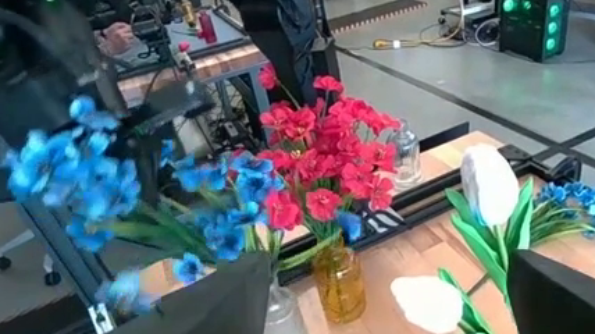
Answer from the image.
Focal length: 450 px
If a sheet were pulled sideways across the picture so it covered the blue flowers at (x=64, y=176) before the amber vase, which side would it come from, left or right? Answer in JSON.
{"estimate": "left"}
If a depth image from this camera shows near things brighter, would the amber vase appear brighter than the blue flowers at (x=64, y=176)? Answer in JSON.
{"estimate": "no"}
Coming at the blue flowers at (x=64, y=176) from the same side as the amber vase: is that the left or right in the camera image? Answer in JSON.
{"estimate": "right"}
